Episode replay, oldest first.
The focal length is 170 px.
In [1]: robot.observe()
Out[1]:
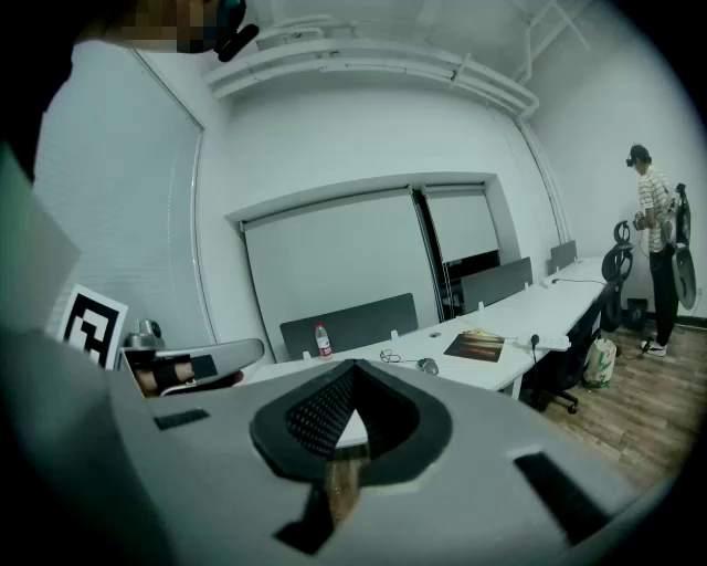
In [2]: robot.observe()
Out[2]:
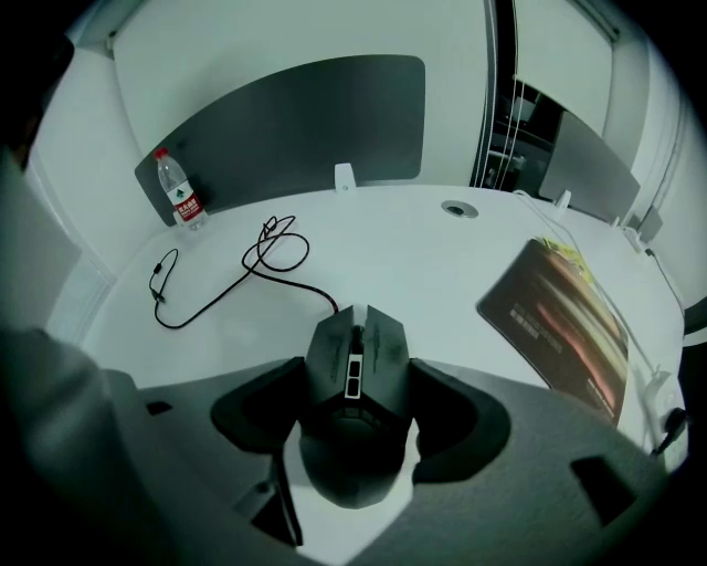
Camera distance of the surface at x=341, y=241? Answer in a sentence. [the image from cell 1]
The distance between the lens and the surface at x=341, y=241 is 1.100 m.
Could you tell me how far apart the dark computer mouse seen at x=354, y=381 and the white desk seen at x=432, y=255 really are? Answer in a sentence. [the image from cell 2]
The direct distance between the dark computer mouse seen at x=354, y=381 and the white desk seen at x=432, y=255 works out to 0.157 m.
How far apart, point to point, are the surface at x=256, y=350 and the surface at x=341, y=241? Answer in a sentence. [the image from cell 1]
The distance of the surface at x=256, y=350 from the surface at x=341, y=241 is about 1.014 m.
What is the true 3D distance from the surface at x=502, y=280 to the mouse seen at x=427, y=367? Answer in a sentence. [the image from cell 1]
Measured point to point, the surface at x=502, y=280 and the mouse seen at x=427, y=367 are 0.930 m apart.
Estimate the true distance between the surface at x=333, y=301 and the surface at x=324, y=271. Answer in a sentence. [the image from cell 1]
The surface at x=333, y=301 and the surface at x=324, y=271 sit about 0.208 m from each other.
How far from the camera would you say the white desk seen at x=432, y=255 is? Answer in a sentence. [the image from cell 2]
By my estimate, the white desk seen at x=432, y=255 is 0.184 m from the camera.
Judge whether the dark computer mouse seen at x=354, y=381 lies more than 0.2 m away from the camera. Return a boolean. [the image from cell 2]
False
